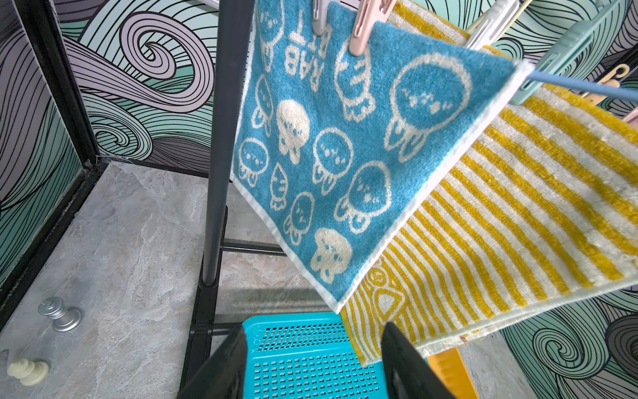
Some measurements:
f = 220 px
Which way would a fan aimed from the pink clothespin @ column 369, row 14 at the pale clothespin @ column 499, row 14 push the air, right or left as seen by the camera?
A. right
B. left
Answer:
A.
If this photo were printed on clear film and viewed from the back, would the pale clothespin @ column 499, row 14 be on the right or left of the pink clothespin @ column 369, row 14?
A. left
B. right
Answer:
A.
